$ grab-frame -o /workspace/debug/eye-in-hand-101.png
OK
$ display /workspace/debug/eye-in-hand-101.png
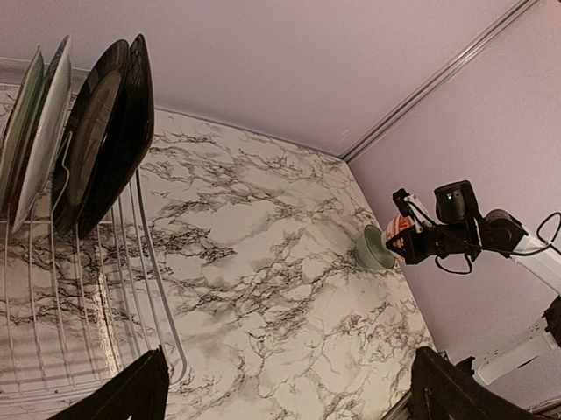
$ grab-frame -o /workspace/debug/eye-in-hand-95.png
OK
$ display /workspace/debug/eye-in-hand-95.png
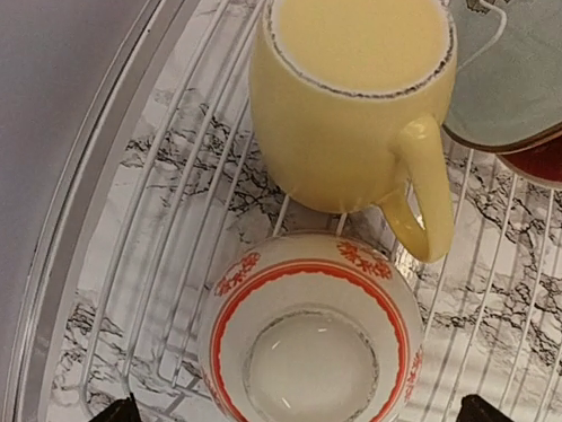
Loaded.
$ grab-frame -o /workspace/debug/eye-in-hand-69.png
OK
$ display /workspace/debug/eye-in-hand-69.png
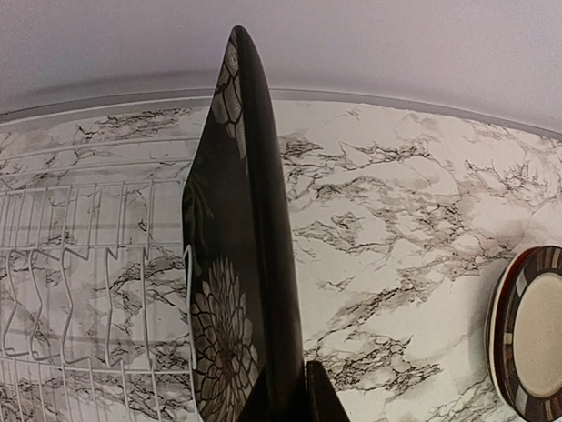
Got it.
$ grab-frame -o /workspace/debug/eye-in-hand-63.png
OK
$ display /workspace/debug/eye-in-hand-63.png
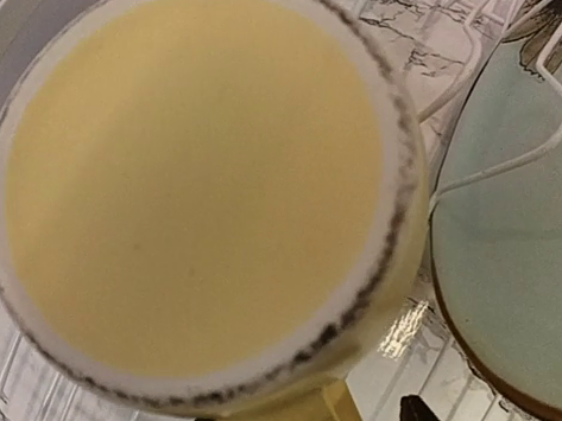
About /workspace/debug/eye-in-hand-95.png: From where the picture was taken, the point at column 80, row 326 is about two hundred twenty-two millimetres away.
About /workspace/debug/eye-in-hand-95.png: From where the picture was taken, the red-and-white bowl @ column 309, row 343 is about one hundred twenty-seven millimetres away.
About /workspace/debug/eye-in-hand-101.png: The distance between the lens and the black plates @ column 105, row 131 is one hundred ninety-three millimetres.
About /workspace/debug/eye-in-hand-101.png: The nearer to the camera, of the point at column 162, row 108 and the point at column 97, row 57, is the point at column 97, row 57.
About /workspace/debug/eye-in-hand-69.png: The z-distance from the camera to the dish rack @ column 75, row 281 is two hundred fifty-two millimetres.
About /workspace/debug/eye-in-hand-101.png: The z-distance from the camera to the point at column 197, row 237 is four hundred forty-four millimetres.
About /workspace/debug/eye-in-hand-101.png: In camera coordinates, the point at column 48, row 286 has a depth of two hundred fifty-nine millimetres.
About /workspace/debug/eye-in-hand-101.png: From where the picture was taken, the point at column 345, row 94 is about seven hundred forty-one millimetres away.
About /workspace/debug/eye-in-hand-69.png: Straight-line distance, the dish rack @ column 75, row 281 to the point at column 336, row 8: three hundred sixty-eight millimetres.
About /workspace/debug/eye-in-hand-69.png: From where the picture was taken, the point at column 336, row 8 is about two hundred forty-nine millimetres away.
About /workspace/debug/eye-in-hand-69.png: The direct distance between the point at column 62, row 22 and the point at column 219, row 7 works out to one hundred sixty-five millimetres.
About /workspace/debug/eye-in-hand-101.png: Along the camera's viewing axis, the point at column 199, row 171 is five hundred twenty-three millimetres out.
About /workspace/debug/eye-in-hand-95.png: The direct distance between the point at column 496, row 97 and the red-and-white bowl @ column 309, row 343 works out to one hundred twenty-five millimetres.
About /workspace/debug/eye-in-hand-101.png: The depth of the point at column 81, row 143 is two hundred ninety-three millimetres.
